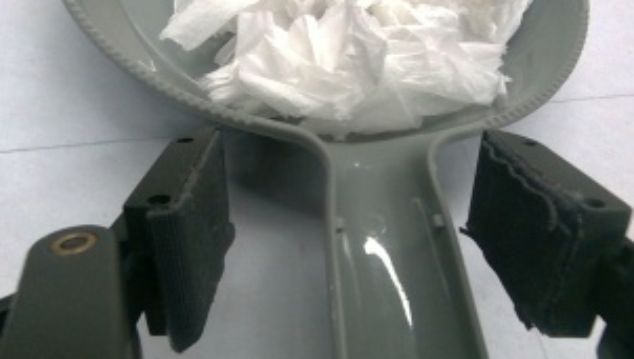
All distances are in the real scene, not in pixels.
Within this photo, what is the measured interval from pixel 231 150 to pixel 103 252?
0.258 feet

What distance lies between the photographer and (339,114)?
0.107 meters

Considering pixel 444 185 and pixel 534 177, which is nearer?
pixel 534 177

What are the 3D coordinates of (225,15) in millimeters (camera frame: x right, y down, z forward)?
(-24, -44, 124)

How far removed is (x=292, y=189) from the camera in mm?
135

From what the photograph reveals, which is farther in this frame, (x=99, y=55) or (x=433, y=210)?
(x=99, y=55)

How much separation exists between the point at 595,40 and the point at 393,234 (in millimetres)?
155

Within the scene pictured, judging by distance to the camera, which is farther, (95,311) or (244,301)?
(244,301)

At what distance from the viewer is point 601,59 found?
0.183 metres

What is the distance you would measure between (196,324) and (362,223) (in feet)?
0.122

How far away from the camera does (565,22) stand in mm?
135

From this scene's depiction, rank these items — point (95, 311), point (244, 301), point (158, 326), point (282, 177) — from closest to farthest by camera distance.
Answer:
point (95, 311) → point (158, 326) → point (244, 301) → point (282, 177)

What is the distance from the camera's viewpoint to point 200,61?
130 millimetres

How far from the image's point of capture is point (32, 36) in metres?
0.148

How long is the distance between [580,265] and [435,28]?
70 millimetres

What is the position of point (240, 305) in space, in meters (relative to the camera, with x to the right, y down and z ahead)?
(-0.020, 0.033, 0.116)

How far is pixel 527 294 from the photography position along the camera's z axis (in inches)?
3.06

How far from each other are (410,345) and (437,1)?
9.6cm

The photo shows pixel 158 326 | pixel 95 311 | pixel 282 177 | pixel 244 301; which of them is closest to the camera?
pixel 95 311

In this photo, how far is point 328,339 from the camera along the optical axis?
115 millimetres

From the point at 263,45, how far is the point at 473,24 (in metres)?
0.060

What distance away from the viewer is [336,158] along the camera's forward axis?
10.1 cm

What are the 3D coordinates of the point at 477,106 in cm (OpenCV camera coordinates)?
(4.1, -1.9, 11.7)
